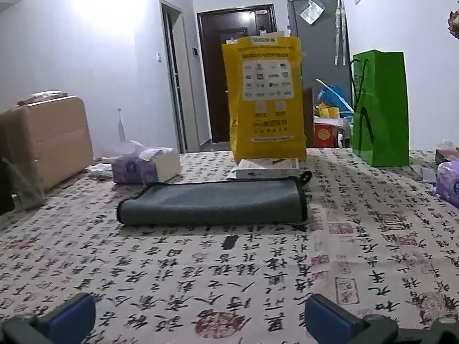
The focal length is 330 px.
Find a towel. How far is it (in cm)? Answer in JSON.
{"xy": [214, 202], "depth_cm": 51.8}
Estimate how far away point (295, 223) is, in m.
0.462
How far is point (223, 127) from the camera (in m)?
5.003
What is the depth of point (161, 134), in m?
3.465
